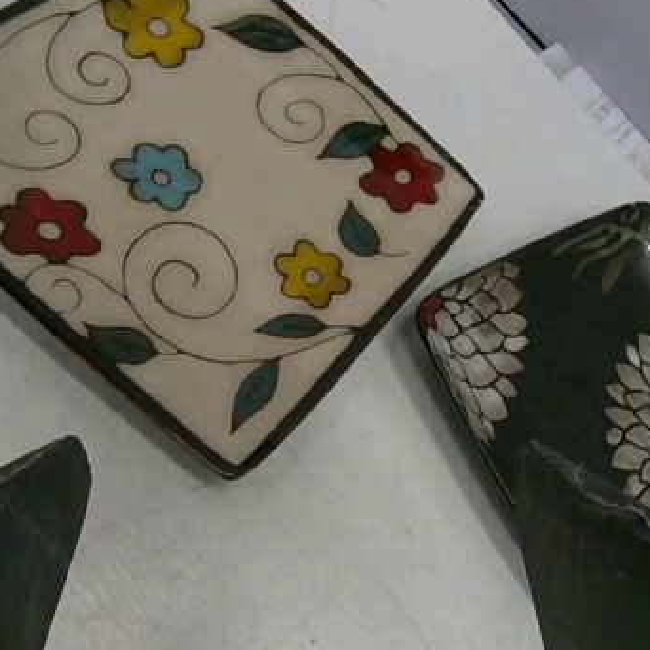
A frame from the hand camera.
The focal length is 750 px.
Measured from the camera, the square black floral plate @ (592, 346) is 386 mm away.
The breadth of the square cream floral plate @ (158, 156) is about 213 mm.
